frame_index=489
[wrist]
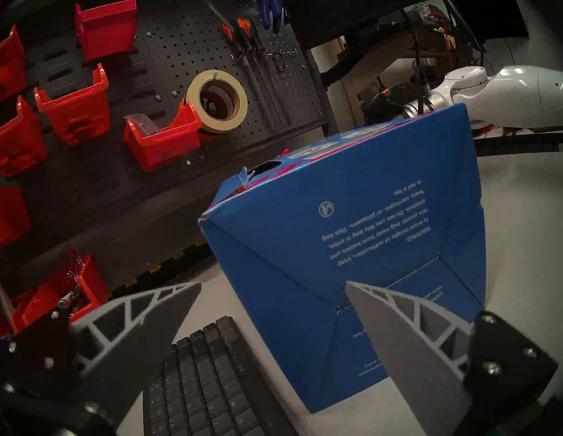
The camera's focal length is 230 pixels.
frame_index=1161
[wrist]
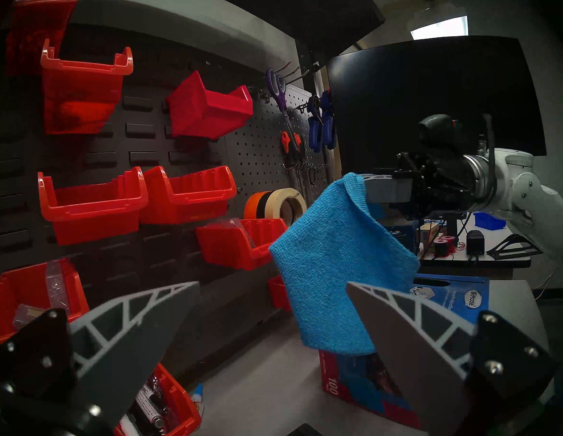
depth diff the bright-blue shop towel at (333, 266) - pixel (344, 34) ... -53.1cm
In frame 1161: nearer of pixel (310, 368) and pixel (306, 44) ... Pixel (310, 368)
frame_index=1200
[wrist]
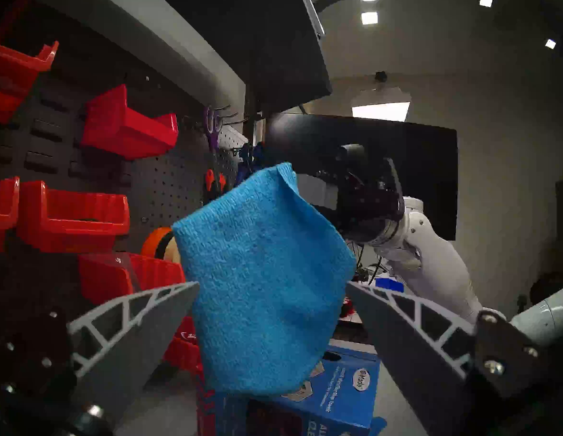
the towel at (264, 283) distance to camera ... 15.3cm
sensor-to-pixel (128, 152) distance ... 36.9cm
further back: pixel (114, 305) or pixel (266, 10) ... Pixel (266, 10)
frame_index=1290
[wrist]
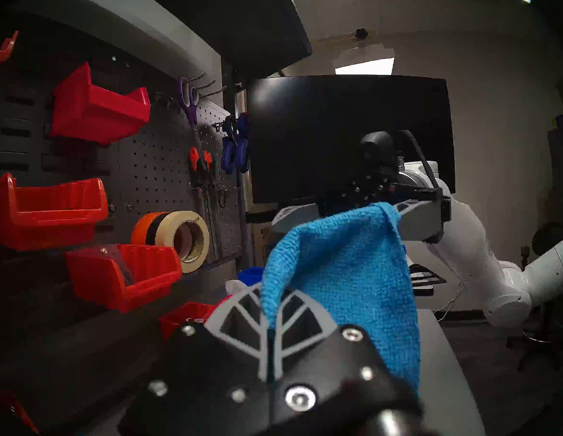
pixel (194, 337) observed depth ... 7.8cm
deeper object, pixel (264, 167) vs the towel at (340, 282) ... Pixel (264, 167)
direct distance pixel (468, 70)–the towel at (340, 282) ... 306.2cm
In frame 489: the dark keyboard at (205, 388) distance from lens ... 19.9cm
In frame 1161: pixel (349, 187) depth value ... 22.0cm
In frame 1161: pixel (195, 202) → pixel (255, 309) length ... 34.1cm
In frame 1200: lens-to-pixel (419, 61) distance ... 219.4cm
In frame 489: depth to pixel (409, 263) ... 15.6cm
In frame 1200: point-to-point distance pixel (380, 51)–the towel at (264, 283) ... 288.0cm
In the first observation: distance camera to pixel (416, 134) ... 13.8cm
